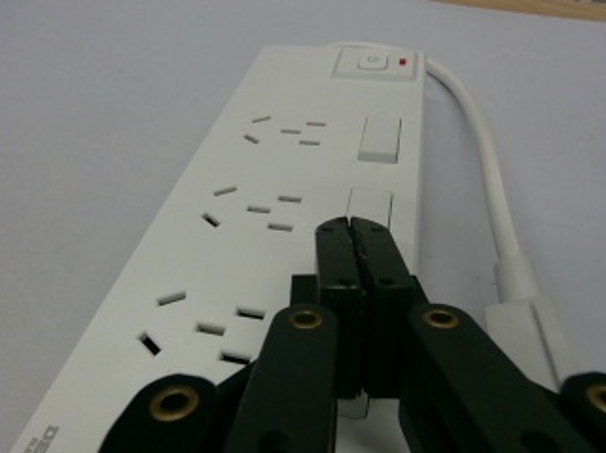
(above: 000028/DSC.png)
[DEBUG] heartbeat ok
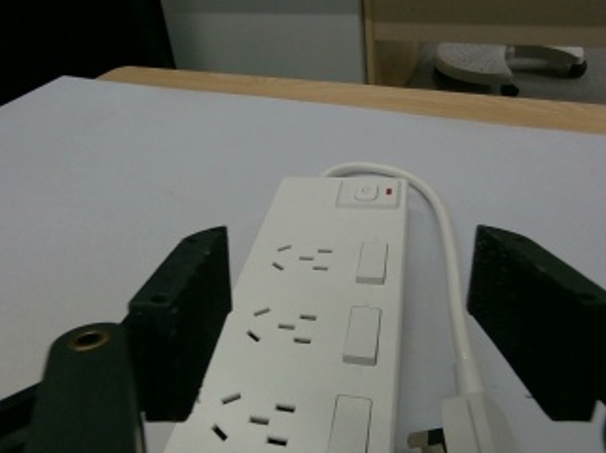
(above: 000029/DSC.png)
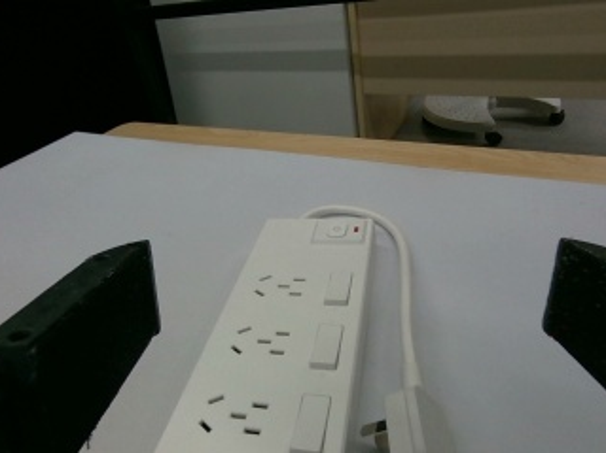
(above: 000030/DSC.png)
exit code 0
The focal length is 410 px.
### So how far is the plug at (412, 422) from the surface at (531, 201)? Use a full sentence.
The estimated distance from the surface at (531, 201) to the plug at (412, 422) is 0.242 m.

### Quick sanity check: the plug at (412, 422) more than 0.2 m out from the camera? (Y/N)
N

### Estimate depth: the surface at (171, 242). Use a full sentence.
The surface at (171, 242) lies at roughly 0.363 m from the camera.

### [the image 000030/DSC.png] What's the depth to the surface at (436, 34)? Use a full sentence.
The depth at the surface at (436, 34) is 1.277 m.

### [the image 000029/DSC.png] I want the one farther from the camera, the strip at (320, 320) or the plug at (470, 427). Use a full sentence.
Between the strip at (320, 320) and the plug at (470, 427), the object deeper in the scene is the strip.

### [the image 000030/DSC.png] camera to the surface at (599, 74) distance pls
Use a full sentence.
The range from the camera to the surface at (599, 74) is 1.162 m.

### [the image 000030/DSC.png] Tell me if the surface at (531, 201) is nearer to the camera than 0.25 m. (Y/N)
N

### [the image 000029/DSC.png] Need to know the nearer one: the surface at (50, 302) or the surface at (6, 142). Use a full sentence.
Of the surface at (50, 302) and the surface at (6, 142), the lower depth value goes to the surface at (50, 302).

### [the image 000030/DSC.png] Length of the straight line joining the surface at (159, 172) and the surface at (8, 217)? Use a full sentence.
The actual distance between the surface at (159, 172) and the surface at (8, 217) is close to 0.165 m.

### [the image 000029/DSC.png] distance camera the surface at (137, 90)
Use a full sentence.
The estimated depth of the surface at (137, 90) from the camera is 0.520 m.

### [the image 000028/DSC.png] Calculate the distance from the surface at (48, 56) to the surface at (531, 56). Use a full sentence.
As the crow flies, the surface at (48, 56) to the surface at (531, 56) is 0.314 m.

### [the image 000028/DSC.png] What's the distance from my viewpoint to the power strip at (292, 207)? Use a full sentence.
The range from the camera to the power strip at (292, 207) is 0.134 m.

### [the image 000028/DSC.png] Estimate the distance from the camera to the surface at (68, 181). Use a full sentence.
The surface at (68, 181) is at a depth of 0.190 m.

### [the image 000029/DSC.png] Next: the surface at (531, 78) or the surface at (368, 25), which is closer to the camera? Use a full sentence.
Comparing the surface at (531, 78) with the surface at (368, 25), the nearer to the camera is the surface at (368, 25).

